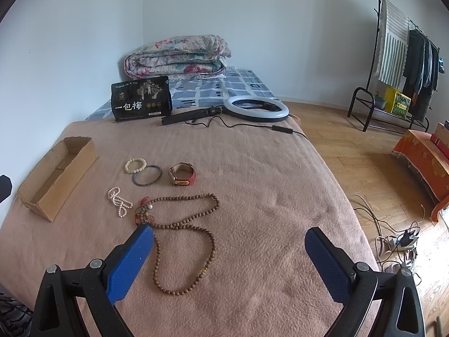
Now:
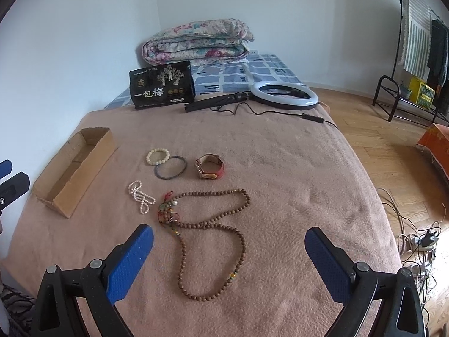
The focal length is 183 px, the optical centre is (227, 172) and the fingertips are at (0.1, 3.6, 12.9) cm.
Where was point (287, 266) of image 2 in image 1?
[256, 262]
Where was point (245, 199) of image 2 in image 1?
[214, 203]
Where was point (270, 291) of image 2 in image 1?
[240, 286]
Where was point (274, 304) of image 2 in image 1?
[245, 298]
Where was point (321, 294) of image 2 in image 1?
[292, 288]
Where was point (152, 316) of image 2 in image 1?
[129, 312]
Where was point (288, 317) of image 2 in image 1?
[260, 310]
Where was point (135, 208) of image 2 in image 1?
[114, 212]
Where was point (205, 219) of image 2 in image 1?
[177, 221]
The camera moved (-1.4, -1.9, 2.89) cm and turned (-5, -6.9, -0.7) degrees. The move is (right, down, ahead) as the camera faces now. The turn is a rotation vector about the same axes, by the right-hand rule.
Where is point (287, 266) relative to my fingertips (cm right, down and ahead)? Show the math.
In image 1: (256, 262)
Lens distortion: too large to triangulate
Depth by eye ≈ 22.9 cm
Right of the camera ≈ 8.8 cm
Down from the camera ≈ 13.6 cm
Offset = (right, down, depth) − fingertips = (8.8, 13.6, 22.9) − (0.1, 3.6, 12.9) = (8.7, 10.0, 10.0) cm
Between the fingers? no
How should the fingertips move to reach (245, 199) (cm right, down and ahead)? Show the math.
In image 1: (214, 203)
Lens distortion: small
With the camera's turn undone = (214, 203) rotated by (5, 6.9, 0.7) degrees = (236, 187)
Parallax in y = 187 − 199 = -12 px
Pixels from centre = 187 − 172 = 15 px
Depth = (focal length × move down − pixels from centre × move ahead) / parallax = (183 × (-1.9) − 15 × 2.89) / (-12) = (-347.7 − 43.35) / (-12) = -391.05 / (-12) = 32.6 cm
Right of the camera = (x − centre x) × depth / focal length = (245 − 227) × 32.6 / 183 = 3.2 cm
Down from the camera = (y − centre y) × depth / focal length = (199 − 172) × 32.6 / 183 = 4.8 cm
Offset = (right, down, depth) − fingertips = (3.2, 4.8, 32.6) − (0.1, 3.6, 12.9) = (3.1, 1.2, 19.7) cm
Between the fingers? no
